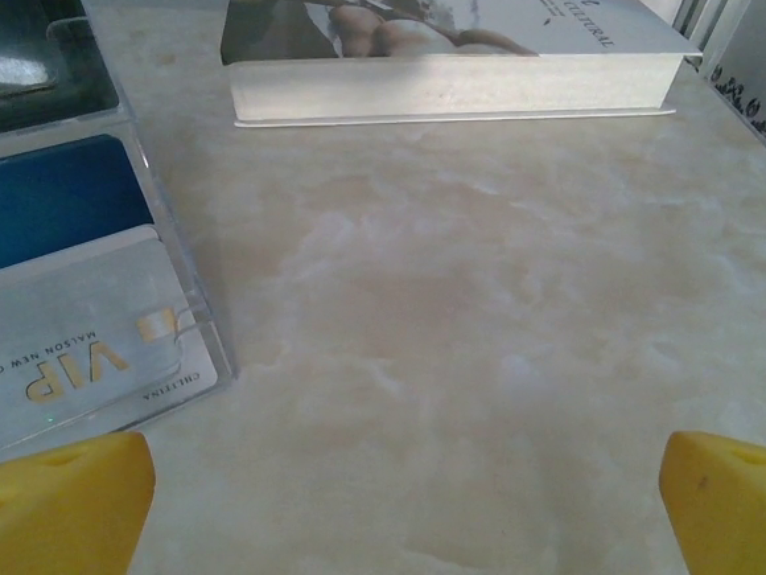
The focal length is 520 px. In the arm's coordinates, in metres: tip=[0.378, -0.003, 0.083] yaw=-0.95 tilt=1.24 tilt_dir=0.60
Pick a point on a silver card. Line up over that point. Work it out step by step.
Silver card: at (77, 364)
Where the gripper would land: (398, 573)
Offset right in the image ≈ -0.097 m
Offset up in the image ≈ 0.047 m
Image right, in the arm's axes = (cos(yaw), sin(yaw)) = (cos(-0.95), sin(-0.95)) = (0.582, -0.813)
Image up, in the arm's axes = (-sin(yaw), cos(yaw)) = (0.813, 0.582)
Move = offset right × image right + offset up × image up = -0.097 × (0.582, -0.813) + 0.047 × (0.813, 0.582) = (-0.018, 0.106) m
New position = tip + move = (0.378, -0.003) + (-0.018, 0.106) = (0.360, 0.103) m
Length of the move = √((-0.018)² + 0.106²) = 0.108 m
Already lined up (within 0.02 m)? 0.108 ≥ 0.02, so no
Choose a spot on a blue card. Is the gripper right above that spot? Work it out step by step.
Blue card: at (57, 198)
Where the gripper would land: (398, 573)
Offset right in the image ≈ -0.100 m
Offset up in the image ≈ 0.078 m
Image right, in the arm's axes = (cos(yaw), sin(yaw)) = (cos(-0.95), sin(-0.95)) = (0.582, -0.813)
Image up, in the arm's axes = (-sin(yaw), cos(yaw)) = (0.813, 0.582)
Move = offset right × image right + offset up × image up = -0.100 × (0.582, -0.813) + 0.078 × (0.813, 0.582) = (0.005, 0.127) m
New position = tip + move = (0.378, -0.003) + (0.005, 0.127) = (0.383, 0.124) m
Length of the move = √(0.005² + 0.127²) = 0.127 m
Lined up (within 0.02 m)? 0.127 ≥ 0.02, so no
